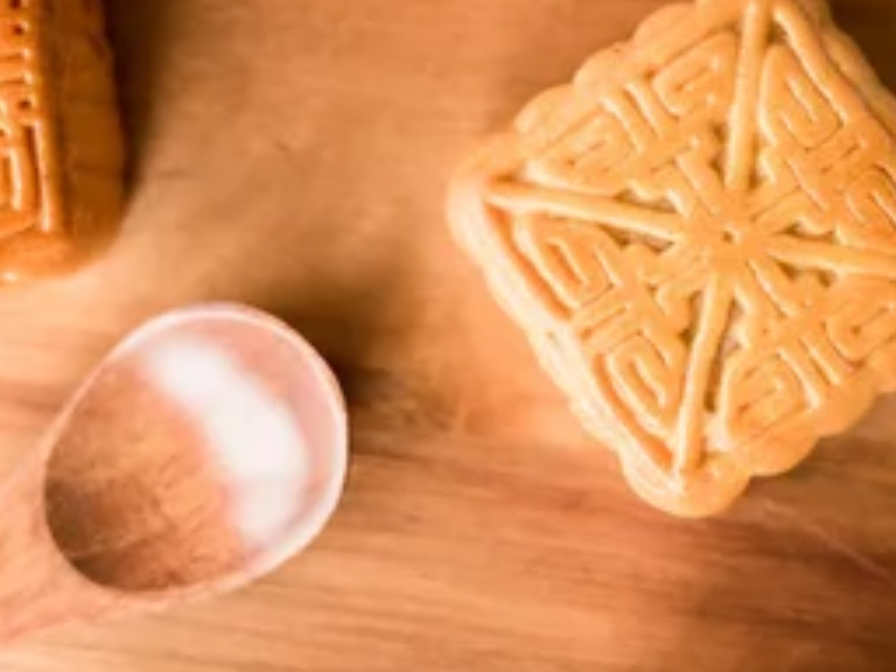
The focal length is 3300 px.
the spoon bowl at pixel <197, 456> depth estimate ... 41.9cm
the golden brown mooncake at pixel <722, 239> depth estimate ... 39.8cm
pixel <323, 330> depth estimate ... 41.9cm
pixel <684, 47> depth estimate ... 40.1cm
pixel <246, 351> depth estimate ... 41.5cm
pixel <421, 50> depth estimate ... 41.9cm
